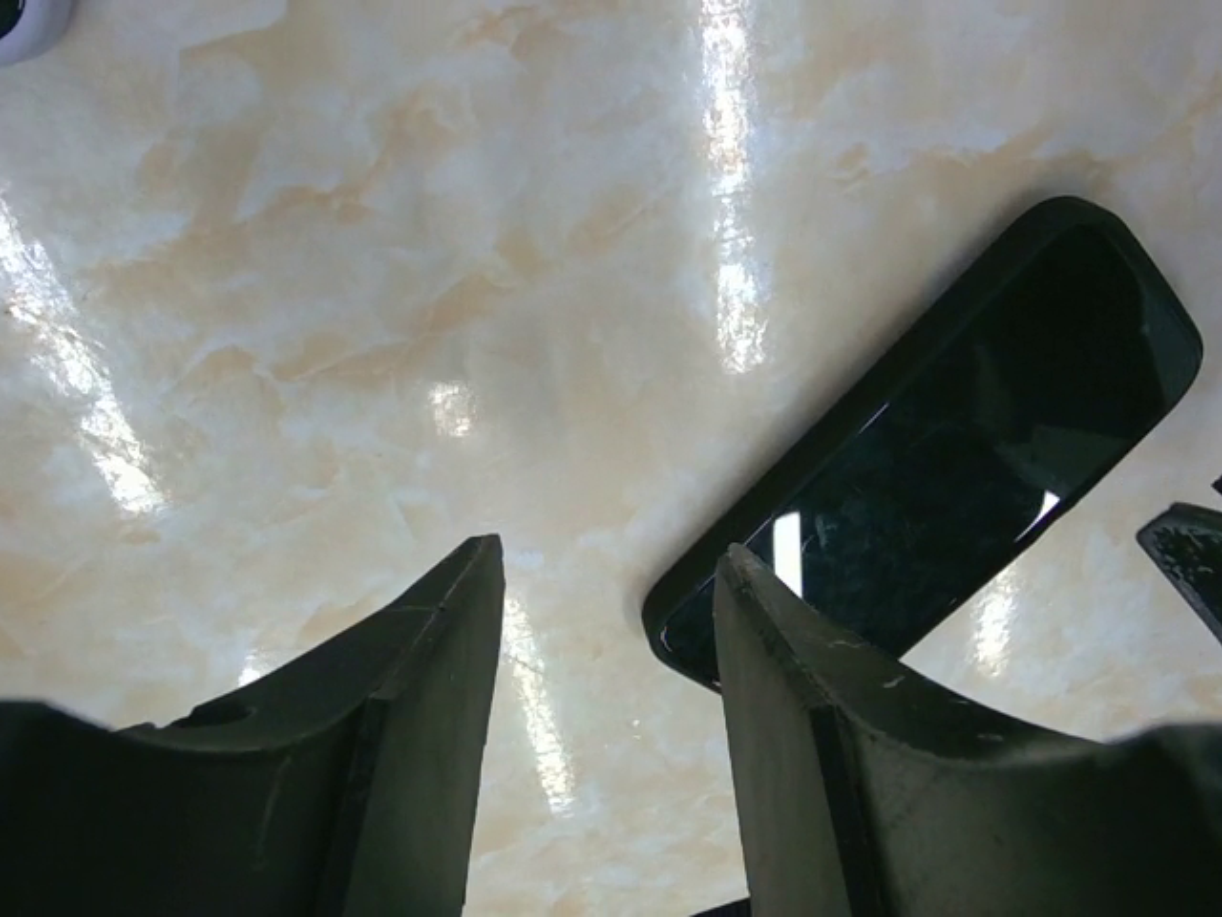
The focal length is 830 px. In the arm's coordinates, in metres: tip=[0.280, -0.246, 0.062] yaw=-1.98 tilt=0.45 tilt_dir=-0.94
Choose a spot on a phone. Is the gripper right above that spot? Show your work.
Phone: pixel (1041, 367)
Where the gripper would land: (551, 444)
Error right in the picture ≈ 0.118 m
Error up in the picture ≈ 0.014 m
Picture right, in the arm's axes = (cos(yaw), sin(yaw)) = (cos(-1.98), sin(-1.98)) = (-0.398, -0.917)
Picture up, in the arm's axes = (-sin(yaw), cos(yaw)) = (0.917, -0.398)
Move = error right × picture right + error up × picture up = 0.118 × (-0.398, -0.917) + 0.014 × (0.917, -0.398) = (-0.034, -0.114) m
New position = tip + move = (0.280, -0.246) + (-0.034, -0.114) = (0.246, -0.360) m
Length of the move = √((-0.034)² + (-0.114)²) = 0.119 m
Lined up (within 0.02 m)? 0.119 ≥ 0.02, so no
